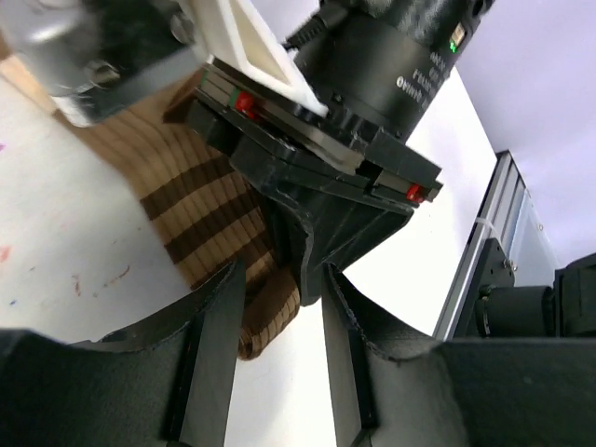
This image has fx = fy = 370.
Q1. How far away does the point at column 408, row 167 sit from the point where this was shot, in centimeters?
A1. 13.6 cm from the camera.

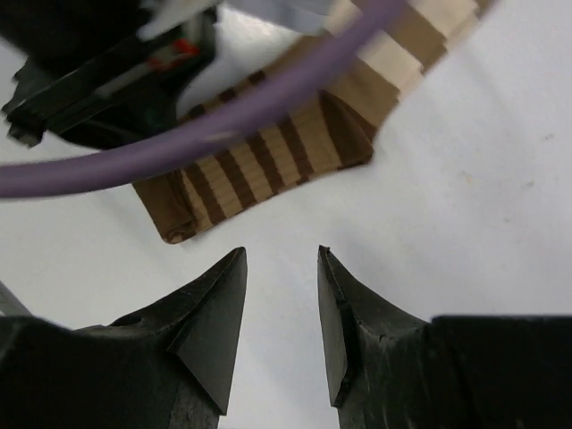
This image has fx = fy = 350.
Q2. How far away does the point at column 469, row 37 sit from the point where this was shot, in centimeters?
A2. 23.9 cm from the camera.

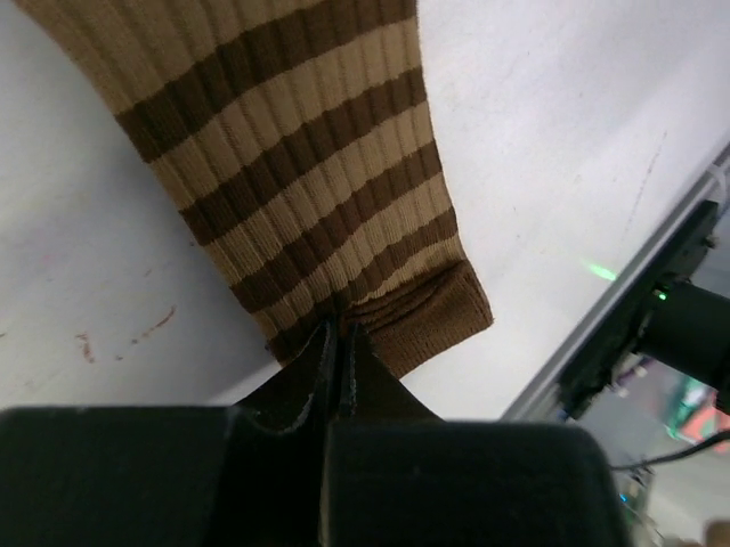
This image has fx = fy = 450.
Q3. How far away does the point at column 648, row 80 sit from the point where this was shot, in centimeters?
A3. 22.5 cm from the camera.

